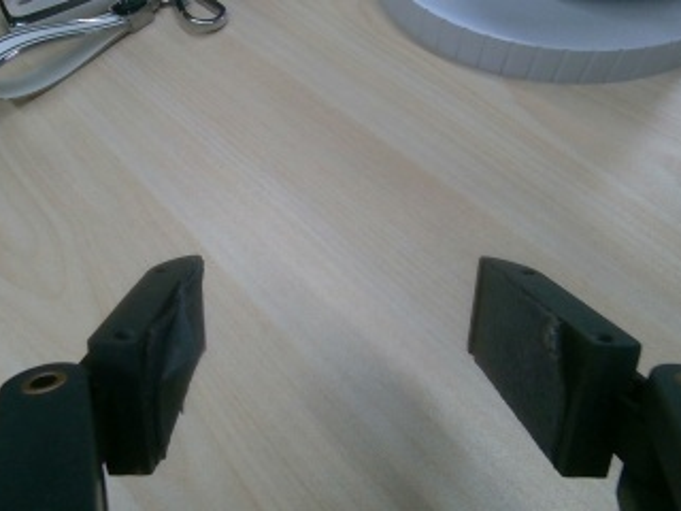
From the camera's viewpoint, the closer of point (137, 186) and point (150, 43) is point (137, 186).
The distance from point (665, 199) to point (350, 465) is 14.0 centimetres.
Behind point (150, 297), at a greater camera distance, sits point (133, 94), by 11.9 centimetres.
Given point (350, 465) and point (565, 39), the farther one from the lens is point (565, 39).
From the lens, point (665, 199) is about 17.1 centimetres away.
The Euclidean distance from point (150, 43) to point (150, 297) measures 18.3 centimetres.
